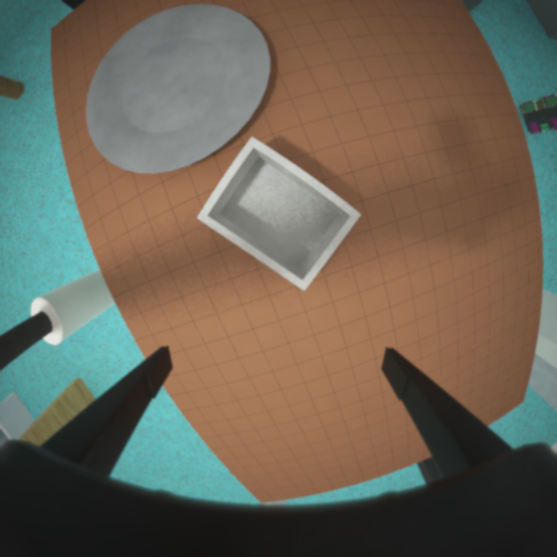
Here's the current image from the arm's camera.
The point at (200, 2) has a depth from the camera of 21.2cm.
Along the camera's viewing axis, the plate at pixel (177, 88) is 25.2cm out.
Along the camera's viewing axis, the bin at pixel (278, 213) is 29.8cm out.
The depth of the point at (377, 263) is 31.7cm.
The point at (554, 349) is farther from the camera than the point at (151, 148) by 24.9cm.
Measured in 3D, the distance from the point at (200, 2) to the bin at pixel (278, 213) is 34.9cm.
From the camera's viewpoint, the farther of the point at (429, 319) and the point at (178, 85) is the point at (429, 319).
